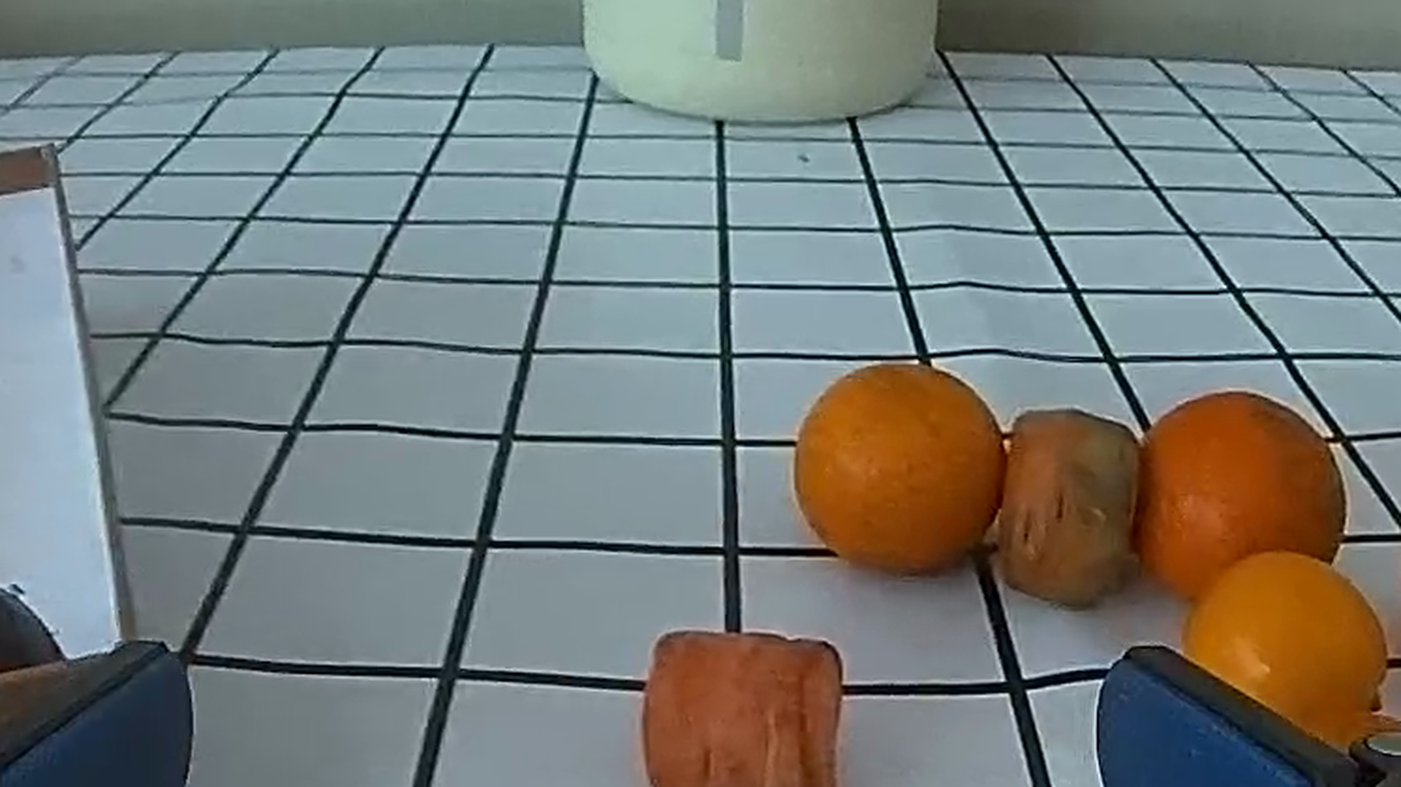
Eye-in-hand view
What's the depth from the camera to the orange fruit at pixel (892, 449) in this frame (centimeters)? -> 24.1 centimeters
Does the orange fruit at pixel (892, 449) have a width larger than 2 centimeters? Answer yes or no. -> Yes
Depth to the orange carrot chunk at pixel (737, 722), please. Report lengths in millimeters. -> 188 millimeters
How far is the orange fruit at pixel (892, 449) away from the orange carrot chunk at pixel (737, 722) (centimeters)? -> 6.9 centimeters
